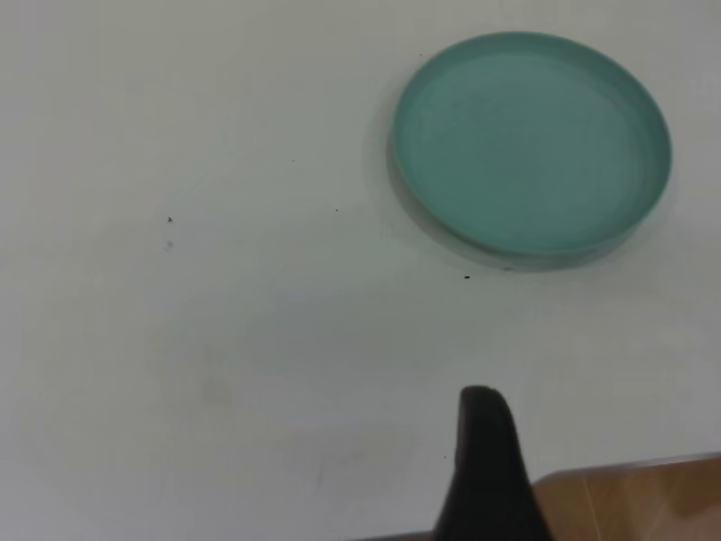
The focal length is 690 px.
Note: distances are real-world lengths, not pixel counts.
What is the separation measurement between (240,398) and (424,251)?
15.8 centimetres

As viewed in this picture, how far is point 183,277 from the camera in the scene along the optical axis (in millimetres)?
465

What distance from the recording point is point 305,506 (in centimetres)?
39.9

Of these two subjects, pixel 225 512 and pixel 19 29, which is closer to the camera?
pixel 225 512

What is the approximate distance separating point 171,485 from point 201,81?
12.22 inches

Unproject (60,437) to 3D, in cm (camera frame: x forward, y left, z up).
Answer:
(41.4, 18.3, -9.5)

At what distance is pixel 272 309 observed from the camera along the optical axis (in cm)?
45.5

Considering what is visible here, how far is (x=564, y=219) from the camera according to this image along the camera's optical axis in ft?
1.606

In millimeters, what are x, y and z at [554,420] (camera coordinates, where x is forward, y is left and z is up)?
(425, -114, -87)

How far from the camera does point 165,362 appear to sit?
43.7 cm

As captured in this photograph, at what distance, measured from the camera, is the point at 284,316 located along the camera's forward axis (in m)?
0.453

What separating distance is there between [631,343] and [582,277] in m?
0.053

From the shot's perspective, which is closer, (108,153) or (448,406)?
(448,406)

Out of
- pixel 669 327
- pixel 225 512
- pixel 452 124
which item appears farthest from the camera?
pixel 452 124

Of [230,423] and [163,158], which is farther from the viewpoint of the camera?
[163,158]

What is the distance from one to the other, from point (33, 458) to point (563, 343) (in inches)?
13.05

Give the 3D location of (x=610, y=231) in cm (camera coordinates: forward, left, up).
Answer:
(47.8, -16.6, 3.2)

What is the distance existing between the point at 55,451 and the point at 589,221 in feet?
1.233

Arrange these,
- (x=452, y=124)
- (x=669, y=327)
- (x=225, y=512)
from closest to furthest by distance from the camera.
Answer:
(x=225, y=512)
(x=669, y=327)
(x=452, y=124)

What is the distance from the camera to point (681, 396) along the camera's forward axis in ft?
1.427

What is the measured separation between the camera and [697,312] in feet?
1.514

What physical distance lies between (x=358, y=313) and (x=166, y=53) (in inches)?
10.92

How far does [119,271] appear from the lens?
466 millimetres
